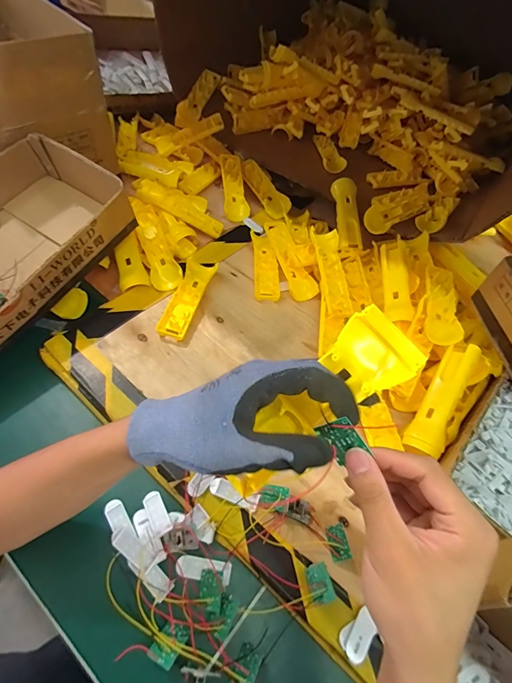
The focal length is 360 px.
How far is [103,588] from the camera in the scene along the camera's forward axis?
0.378 meters

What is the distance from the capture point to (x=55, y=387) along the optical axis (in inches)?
19.25

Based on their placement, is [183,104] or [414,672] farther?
[183,104]

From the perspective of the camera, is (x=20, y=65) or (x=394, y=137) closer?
(x=20, y=65)

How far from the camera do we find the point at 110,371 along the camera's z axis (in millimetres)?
493

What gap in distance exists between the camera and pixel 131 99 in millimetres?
861

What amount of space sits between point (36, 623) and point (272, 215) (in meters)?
1.162

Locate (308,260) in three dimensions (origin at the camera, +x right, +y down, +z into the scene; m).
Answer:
(0.090, -0.141, 0.621)

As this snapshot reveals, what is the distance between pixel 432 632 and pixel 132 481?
1.129 feet

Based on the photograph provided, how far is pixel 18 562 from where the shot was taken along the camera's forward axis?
368 millimetres

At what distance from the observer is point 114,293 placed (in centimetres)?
58.9

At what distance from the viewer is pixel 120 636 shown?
1.172 ft

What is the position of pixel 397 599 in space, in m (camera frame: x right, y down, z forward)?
(0.079, 0.143, 0.199)

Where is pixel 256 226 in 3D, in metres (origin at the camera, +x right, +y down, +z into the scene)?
(0.000, -0.230, 0.716)

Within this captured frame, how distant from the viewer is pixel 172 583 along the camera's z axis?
0.376 meters

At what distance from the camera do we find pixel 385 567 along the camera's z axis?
0.673ft

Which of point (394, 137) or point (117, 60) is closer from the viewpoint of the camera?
point (394, 137)

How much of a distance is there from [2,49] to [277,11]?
2.489 ft

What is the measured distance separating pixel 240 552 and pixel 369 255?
54.6cm

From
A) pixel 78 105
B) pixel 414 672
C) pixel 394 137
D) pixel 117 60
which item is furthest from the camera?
pixel 117 60

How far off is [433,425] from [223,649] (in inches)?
13.55

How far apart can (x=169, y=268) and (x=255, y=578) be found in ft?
1.503

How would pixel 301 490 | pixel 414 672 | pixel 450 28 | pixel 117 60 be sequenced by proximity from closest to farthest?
pixel 414 672, pixel 301 490, pixel 117 60, pixel 450 28
